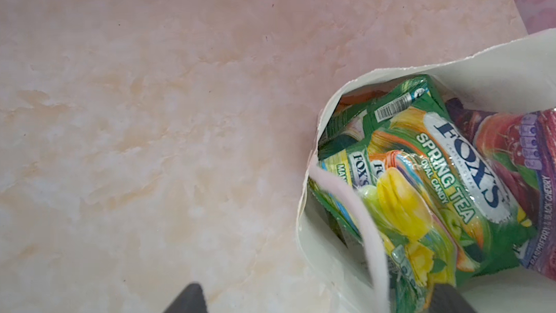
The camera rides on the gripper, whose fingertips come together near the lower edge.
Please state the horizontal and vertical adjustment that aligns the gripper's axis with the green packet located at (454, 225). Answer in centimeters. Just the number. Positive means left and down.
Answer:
-10.5, 10.1
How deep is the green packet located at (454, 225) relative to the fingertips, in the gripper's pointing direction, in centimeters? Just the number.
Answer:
12.9
